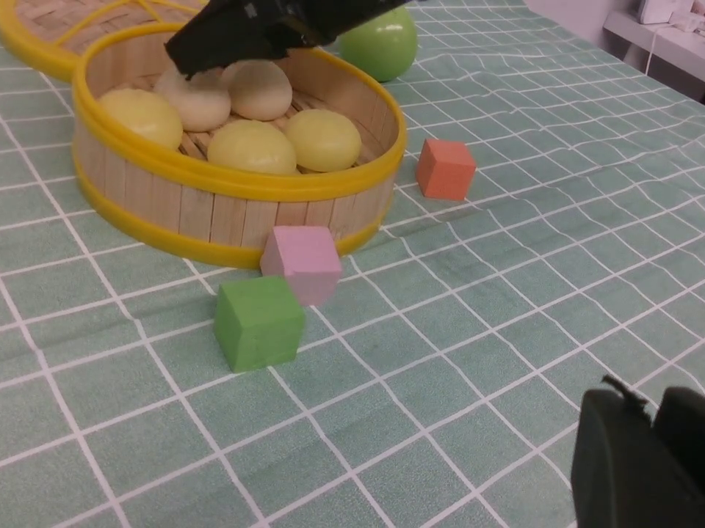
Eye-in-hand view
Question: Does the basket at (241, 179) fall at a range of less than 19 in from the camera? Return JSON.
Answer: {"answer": true}

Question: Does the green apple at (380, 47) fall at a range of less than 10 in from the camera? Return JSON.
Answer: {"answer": false}

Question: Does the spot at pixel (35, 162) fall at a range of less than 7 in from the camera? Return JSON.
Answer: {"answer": false}

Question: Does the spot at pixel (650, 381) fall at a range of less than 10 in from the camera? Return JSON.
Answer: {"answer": false}

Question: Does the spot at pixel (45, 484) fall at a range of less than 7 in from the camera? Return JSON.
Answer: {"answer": false}

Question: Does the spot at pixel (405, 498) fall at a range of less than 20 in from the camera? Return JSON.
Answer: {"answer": true}

